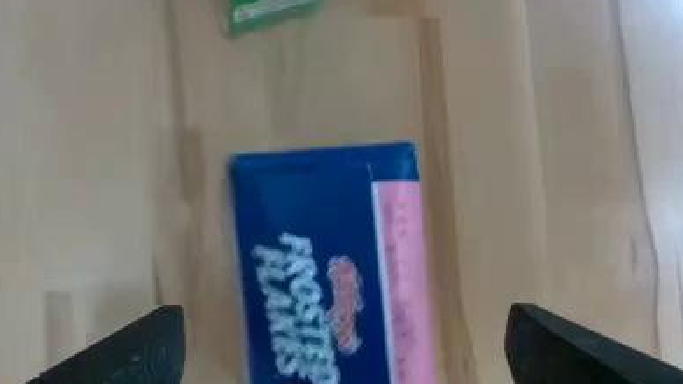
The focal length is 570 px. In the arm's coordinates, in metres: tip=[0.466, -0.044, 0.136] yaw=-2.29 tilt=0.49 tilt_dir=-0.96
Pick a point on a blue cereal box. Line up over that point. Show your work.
Blue cereal box: pixel (337, 312)
Spot straight below the gripper: (354, 333)
Error right in the image ≈ -0.004 m
Error up in the image ≈ 0.005 m
Image right, in the arm's axes = (cos(yaw), sin(yaw)) = (cos(-2.29), sin(-2.29)) = (-0.659, -0.752)
Image up, in the arm's axes = (-sin(yaw), cos(yaw)) = (0.752, -0.659)
Move = error right × image right + error up × image up = -0.004 × (-0.659, -0.752) + 0.005 × (0.752, -0.659) = (0.006, 0.000) m
Goal = tip + move = (0.466, -0.044) + (0.006, 0.000) = (0.472, -0.044) m
Distance to move = √(0.006² + 0.000²) = 0.006 m
Lined up before the move (within 0.02 m)? 0.006 < 0.02, so yes
